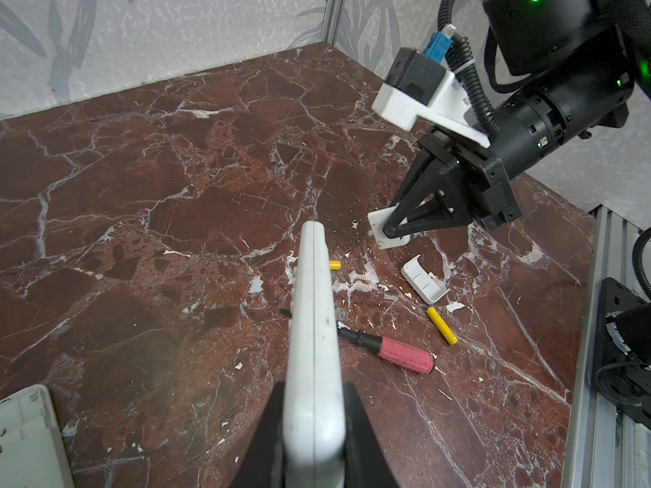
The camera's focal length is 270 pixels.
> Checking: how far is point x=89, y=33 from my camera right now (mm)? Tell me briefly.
In camera coordinates, point x=89, y=33 has a depth of 377 mm.
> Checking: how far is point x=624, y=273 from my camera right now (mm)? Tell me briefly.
In camera coordinates, point x=624, y=273 has a depth of 468 mm.
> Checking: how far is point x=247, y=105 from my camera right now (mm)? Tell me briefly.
In camera coordinates, point x=247, y=105 has a depth of 472 mm.
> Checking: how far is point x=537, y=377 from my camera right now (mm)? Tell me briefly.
In camera coordinates, point x=537, y=377 has a depth of 320 mm.
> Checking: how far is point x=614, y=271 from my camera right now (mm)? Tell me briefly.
In camera coordinates, point x=614, y=271 has a depth of 465 mm.
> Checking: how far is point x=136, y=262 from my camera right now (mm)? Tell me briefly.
In camera coordinates, point x=136, y=262 has a depth of 278 mm.
